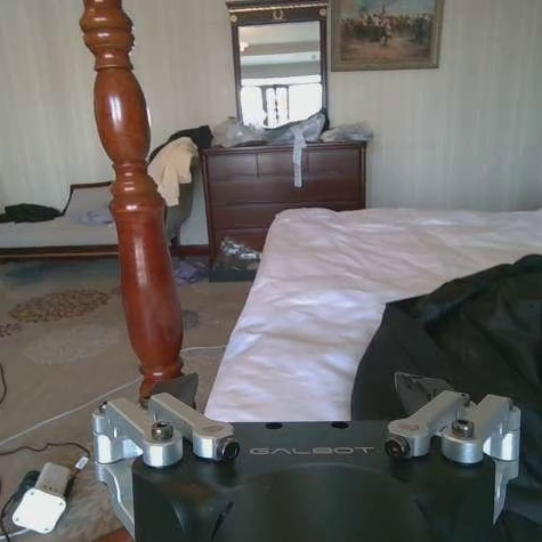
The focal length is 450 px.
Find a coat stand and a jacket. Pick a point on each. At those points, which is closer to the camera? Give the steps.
Coat stand: at (134, 204), depth ~ 71.1 cm
Jacket: at (523, 354), depth ~ 45.7 cm
Compare the depths: 45.7 < 71.1
Closer: jacket
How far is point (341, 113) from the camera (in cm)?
354.8
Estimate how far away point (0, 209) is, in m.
3.898
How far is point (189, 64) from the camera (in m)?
3.489
